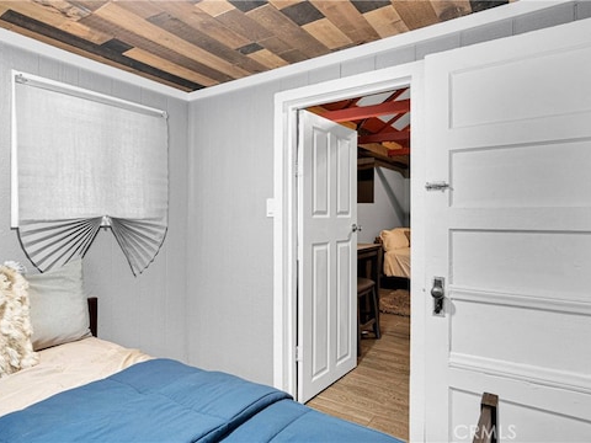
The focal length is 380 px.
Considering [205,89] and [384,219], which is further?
[384,219]

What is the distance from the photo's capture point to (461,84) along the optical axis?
69.3 inches

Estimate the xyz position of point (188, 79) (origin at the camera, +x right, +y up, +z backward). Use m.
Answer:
(-0.74, 0.98, -2.62)

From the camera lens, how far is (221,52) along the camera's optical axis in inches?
85.7

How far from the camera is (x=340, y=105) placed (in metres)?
3.63

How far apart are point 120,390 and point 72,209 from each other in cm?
129

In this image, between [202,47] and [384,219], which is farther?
[384,219]

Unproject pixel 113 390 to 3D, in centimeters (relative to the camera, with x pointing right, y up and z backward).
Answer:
(-63, -58, -130)

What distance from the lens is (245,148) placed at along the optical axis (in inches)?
104

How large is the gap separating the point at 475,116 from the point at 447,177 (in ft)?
0.94

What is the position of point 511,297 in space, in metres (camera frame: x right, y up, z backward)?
(0.89, -0.31, -1.64)

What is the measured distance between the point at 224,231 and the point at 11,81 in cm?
150

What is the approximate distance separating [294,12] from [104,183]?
1.50 m

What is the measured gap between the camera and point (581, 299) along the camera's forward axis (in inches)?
59.8

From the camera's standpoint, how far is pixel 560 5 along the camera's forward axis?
1.68 m

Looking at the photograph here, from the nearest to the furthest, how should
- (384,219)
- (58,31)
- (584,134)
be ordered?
(584,134) → (58,31) → (384,219)

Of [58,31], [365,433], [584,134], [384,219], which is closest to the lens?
[365,433]

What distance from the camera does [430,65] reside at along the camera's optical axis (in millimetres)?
1842

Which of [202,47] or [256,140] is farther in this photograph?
[256,140]

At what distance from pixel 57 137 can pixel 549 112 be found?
7.90 feet

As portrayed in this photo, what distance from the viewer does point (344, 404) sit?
2606 mm

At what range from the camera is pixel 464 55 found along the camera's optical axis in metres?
1.75

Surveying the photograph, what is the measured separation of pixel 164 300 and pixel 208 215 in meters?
0.70
